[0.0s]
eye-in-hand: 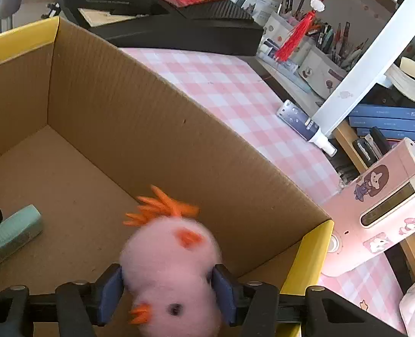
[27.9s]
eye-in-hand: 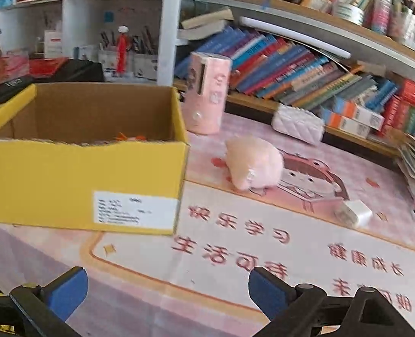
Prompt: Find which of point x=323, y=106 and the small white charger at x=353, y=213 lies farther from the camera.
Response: Point x=323, y=106.

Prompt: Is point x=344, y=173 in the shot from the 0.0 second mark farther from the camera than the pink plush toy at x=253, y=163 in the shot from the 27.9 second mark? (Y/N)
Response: Y.

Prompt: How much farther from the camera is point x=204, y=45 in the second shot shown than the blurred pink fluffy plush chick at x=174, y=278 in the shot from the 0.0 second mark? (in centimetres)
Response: 65.2 centimetres.

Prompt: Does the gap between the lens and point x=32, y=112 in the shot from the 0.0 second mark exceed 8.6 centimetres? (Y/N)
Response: Y.

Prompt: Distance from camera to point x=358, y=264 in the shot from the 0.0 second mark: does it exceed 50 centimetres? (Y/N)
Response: N.

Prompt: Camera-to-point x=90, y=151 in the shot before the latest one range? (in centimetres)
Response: Roughly 23.1 centimetres.

